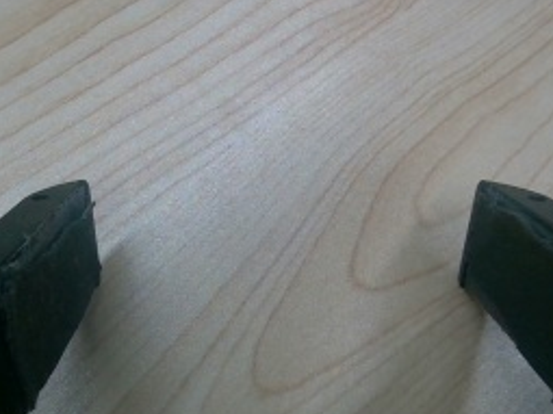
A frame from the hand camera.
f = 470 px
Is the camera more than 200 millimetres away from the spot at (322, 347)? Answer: No
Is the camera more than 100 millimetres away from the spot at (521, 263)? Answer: No
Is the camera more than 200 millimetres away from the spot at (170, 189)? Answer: No
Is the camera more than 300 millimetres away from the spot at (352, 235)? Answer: No
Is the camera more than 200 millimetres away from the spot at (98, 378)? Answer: No
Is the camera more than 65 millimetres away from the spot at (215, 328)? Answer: Yes
